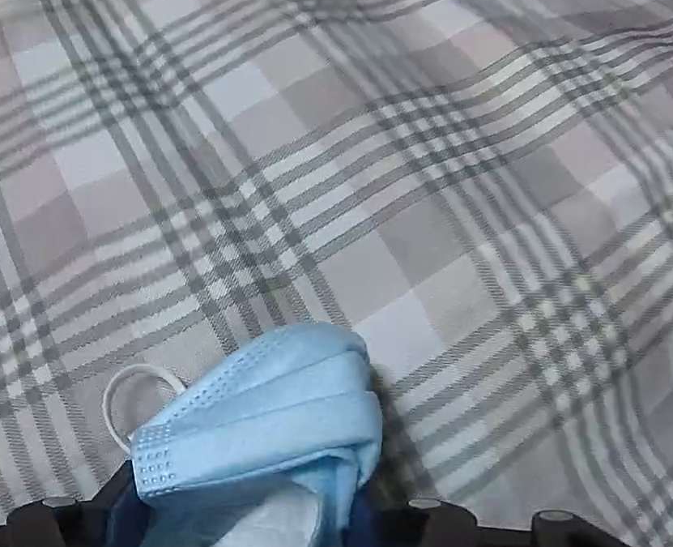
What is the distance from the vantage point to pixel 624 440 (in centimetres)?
20.4

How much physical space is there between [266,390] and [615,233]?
159mm

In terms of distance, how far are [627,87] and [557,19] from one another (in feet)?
0.200

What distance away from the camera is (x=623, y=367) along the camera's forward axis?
0.676ft

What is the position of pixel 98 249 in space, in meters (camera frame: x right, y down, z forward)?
(-0.079, -0.009, 0.192)

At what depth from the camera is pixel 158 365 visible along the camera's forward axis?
17.6 cm

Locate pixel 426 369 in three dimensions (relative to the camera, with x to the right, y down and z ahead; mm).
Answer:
(29, 31, 193)

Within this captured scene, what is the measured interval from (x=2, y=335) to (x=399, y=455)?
0.135 m

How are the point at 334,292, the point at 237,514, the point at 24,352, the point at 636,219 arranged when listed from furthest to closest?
1. the point at 636,219
2. the point at 334,292
3. the point at 24,352
4. the point at 237,514

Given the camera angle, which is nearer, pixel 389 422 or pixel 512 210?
pixel 389 422

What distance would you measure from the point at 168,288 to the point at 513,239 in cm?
12.0

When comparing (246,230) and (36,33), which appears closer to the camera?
(246,230)

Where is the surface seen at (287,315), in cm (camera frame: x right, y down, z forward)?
(-1.6, 1.4, 19.8)

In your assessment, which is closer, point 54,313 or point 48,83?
point 54,313

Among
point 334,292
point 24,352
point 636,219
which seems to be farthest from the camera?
point 636,219

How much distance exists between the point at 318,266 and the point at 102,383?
0.081 m

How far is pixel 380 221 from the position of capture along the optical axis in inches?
8.16

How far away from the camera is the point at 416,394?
0.627 ft

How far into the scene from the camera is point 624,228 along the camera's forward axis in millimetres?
224

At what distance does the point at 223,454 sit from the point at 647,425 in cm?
17.0

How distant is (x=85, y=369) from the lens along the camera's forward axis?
0.171 m

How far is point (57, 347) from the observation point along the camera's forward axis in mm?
174

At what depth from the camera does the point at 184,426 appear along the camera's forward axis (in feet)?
0.428
